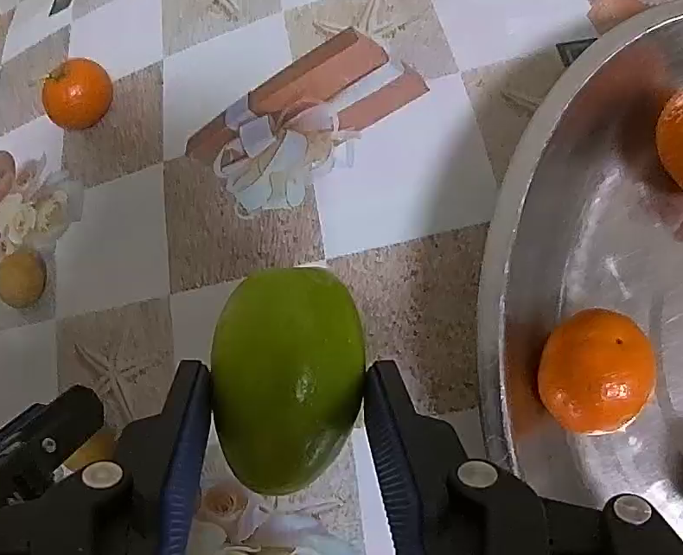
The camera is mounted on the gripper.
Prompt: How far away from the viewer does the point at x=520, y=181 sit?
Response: Maybe 14.6 centimeters.

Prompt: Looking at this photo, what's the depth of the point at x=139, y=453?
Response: That's 8.2 centimeters.

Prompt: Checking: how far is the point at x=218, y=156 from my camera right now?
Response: Estimated at 21.3 centimeters.

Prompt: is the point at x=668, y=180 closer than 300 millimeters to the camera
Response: Yes

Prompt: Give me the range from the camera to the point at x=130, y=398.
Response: Depth: 20.0 centimeters.

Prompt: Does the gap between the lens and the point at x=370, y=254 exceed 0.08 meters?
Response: Yes

